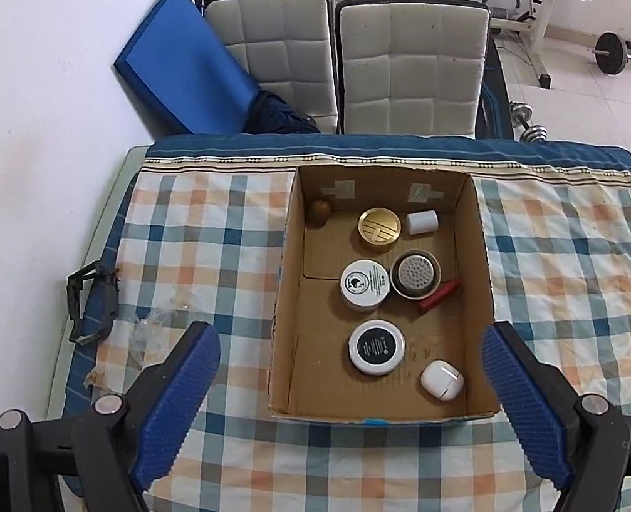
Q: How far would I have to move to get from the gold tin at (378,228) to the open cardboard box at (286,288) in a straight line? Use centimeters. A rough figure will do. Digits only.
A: 18
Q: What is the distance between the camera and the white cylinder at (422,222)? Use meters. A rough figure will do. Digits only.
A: 0.58
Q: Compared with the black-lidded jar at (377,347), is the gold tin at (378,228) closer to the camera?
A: Nope.
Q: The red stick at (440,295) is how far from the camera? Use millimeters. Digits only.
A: 527
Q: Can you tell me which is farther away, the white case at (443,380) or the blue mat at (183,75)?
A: blue mat
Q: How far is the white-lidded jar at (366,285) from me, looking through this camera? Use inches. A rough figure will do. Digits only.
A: 21
